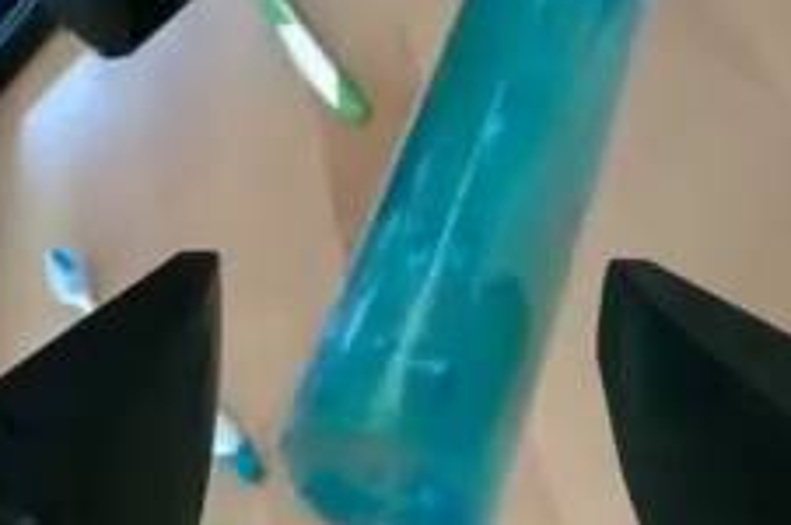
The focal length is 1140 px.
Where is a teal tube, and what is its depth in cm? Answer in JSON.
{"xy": [400, 442], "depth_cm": 10.0}
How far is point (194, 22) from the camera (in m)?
0.516
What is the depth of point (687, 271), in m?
0.264
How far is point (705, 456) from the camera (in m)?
0.084
